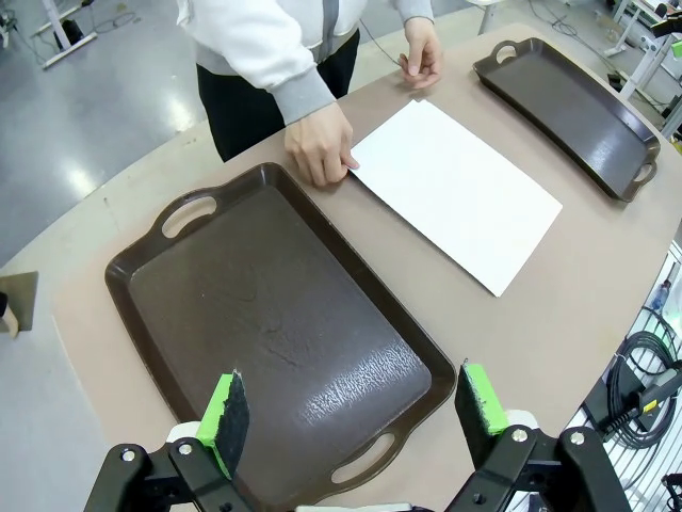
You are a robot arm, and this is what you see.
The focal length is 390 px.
What depth does the camera see the point at [93, 293] at? Round it.
46 centimeters
Quick one: depth of the point at [157, 201]? Round it.
158 centimeters
what's the gap in depth from the point at [521, 280] to the point at [206, 156]
Round it.
120 centimeters
Let me know the depth of the point at [577, 351]. Round it.
45 centimeters
